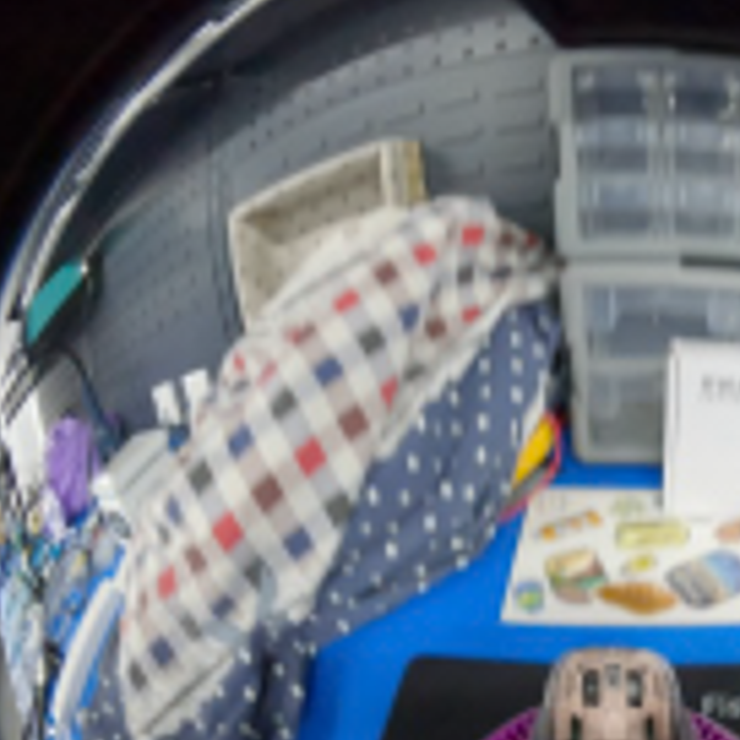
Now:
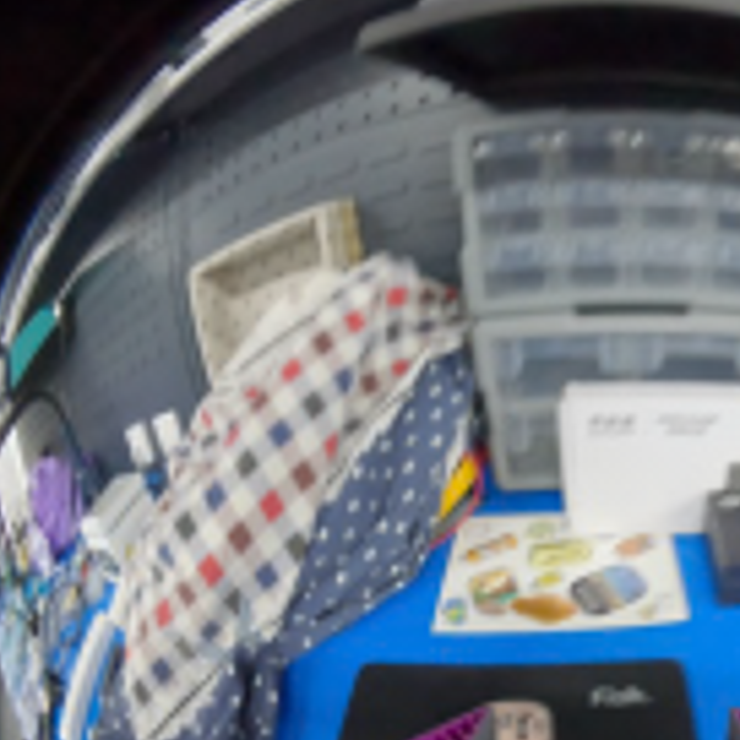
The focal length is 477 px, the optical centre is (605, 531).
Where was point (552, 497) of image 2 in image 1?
[638, 473]
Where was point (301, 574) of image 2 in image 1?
[342, 542]
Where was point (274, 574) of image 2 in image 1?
[308, 540]
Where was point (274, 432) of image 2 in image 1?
[320, 370]
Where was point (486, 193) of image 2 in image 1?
[586, 126]
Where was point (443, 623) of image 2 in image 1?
[515, 609]
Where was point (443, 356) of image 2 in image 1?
[524, 304]
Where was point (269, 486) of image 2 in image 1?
[309, 434]
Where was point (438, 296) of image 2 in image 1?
[517, 241]
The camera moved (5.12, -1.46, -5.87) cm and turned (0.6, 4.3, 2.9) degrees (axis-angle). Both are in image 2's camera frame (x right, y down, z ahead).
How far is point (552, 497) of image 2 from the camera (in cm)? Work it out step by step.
In image 1: (638, 473)
Lens distortion: small
With the camera's turn undone = (638, 473) rotated by (-0.6, -4.3, -2.9) degrees = (599, 477)
Disparity in x = 599 - 552 = 47 px
Pixels from centre = 599 - 605 = -6 px
Depth = (focal length * move right - pixels from centre * move ahead) / disparity = (477 * 5.12 - (-6) * (-5.87)) / 47 = (2442.24 - 35.22) / 47 = 2407.02 / 47 = 51.2 cm
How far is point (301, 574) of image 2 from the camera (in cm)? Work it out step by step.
In image 1: (342, 542)
Lens distortion: too large to triangulate
Depth by eye ≈ 33.2 cm
